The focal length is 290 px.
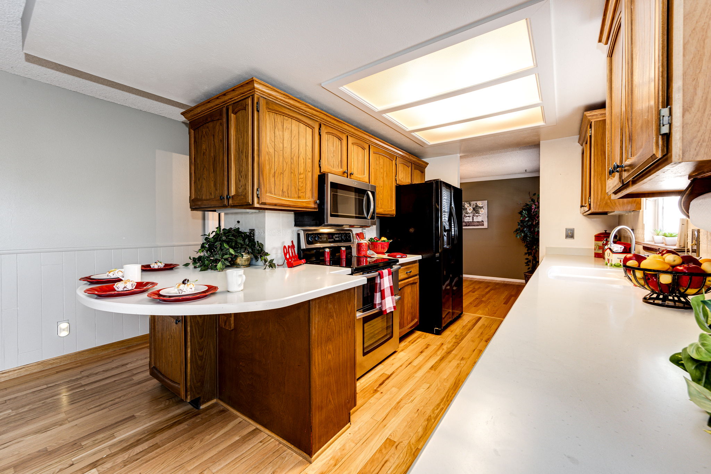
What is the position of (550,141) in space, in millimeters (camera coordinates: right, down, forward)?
(2327, -1146, 3418)

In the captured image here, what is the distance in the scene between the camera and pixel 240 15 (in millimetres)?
1464

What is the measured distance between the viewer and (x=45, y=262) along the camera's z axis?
2488 mm

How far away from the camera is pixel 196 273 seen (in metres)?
1.93

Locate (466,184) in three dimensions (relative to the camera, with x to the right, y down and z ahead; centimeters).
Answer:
(256, -121, 658)

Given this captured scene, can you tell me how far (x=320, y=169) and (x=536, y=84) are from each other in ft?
5.92

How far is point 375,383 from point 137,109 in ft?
11.7

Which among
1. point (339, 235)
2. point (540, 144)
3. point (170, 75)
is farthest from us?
point (540, 144)

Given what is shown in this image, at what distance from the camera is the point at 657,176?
702 mm

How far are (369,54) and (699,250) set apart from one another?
80.8 inches

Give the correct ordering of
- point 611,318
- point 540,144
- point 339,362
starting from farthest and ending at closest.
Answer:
point 540,144 > point 339,362 > point 611,318

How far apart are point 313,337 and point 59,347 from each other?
8.73 ft

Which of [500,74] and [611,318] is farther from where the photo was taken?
[500,74]

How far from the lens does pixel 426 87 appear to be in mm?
2266

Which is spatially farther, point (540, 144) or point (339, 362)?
point (540, 144)

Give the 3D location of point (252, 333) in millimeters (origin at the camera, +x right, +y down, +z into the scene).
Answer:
(-622, 583, 1727)

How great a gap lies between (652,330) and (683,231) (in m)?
1.26

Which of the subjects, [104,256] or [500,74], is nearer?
[500,74]

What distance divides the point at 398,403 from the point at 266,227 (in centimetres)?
163

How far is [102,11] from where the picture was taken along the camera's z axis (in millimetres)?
1412

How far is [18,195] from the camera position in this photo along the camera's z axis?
7.73ft

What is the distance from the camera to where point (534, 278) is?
1.83 meters

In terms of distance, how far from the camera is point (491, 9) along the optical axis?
144cm
